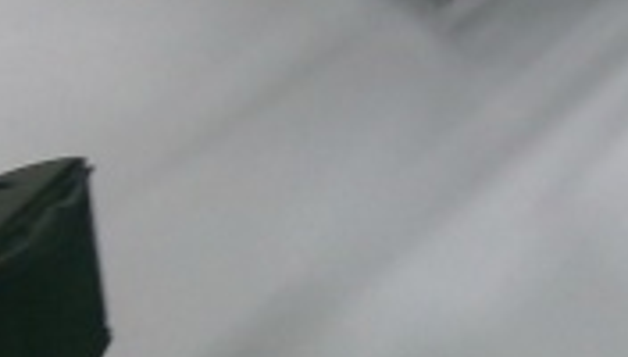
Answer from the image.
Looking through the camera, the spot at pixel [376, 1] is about 17.3 cm away.
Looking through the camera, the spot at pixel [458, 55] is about 16.5 cm away.
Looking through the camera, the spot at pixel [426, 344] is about 13.0 cm away.
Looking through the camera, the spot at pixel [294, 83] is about 16.0 cm away.
